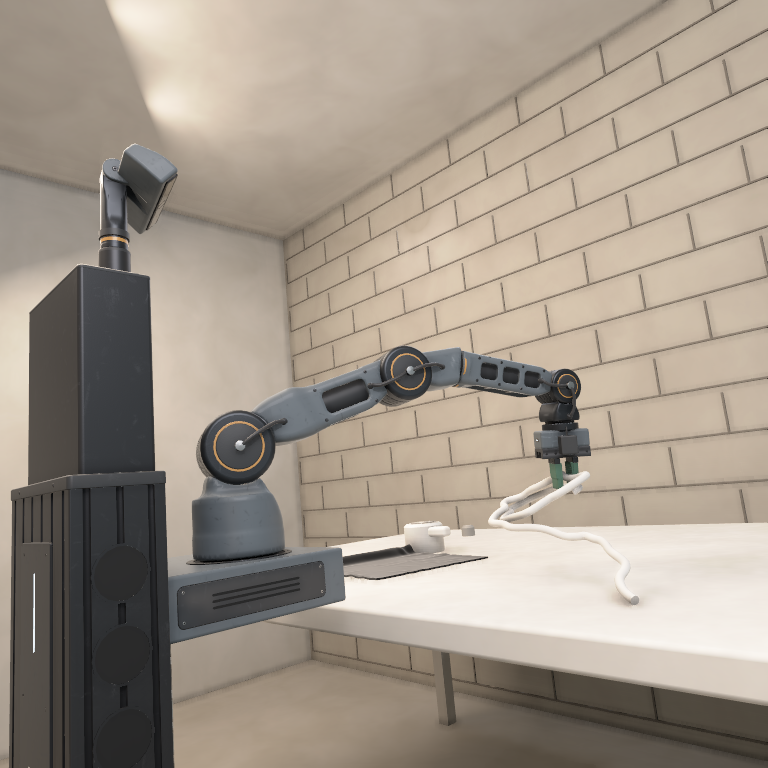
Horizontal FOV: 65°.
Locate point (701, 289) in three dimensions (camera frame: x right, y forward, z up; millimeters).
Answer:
(1093, 2089, 325)

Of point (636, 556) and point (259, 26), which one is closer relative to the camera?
point (636, 556)

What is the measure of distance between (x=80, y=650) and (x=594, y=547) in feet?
4.015

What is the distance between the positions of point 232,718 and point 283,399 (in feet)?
7.616

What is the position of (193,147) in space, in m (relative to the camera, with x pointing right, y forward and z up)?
(-0.898, 2.860, 1.115)

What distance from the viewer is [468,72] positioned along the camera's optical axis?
8.254 feet

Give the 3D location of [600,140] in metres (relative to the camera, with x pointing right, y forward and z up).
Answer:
(0.853, 2.389, 0.959)

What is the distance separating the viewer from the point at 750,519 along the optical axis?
6.383 ft

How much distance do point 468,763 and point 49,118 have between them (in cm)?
298.4

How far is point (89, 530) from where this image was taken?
683 mm

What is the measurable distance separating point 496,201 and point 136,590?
2.433 metres

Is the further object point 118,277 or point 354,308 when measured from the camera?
point 354,308

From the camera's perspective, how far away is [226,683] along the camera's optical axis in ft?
10.389

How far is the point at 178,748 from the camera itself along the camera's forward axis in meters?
2.414

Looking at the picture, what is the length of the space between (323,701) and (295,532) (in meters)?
1.039

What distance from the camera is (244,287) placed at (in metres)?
3.707

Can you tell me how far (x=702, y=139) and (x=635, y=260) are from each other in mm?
452

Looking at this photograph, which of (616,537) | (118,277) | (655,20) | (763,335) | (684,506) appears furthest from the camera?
(655,20)

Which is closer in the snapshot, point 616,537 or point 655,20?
point 616,537

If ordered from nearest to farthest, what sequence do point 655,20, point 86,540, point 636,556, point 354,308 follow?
point 86,540 < point 636,556 < point 655,20 < point 354,308

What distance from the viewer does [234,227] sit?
3730mm

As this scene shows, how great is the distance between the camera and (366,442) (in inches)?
129.53

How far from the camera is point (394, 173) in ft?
10.625
